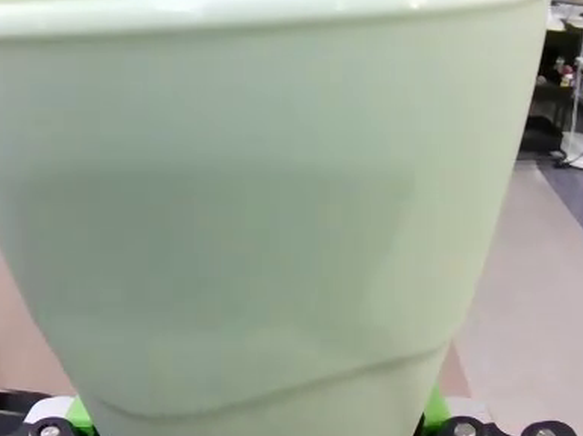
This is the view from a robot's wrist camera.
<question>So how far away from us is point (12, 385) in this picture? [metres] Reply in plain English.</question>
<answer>About 0.42 m.</answer>
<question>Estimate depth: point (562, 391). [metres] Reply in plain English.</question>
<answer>I'd say 1.40 m.</answer>
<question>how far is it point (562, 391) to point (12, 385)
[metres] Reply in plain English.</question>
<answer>Close to 1.45 m.</answer>
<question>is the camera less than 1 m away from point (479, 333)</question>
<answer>Nope.</answer>
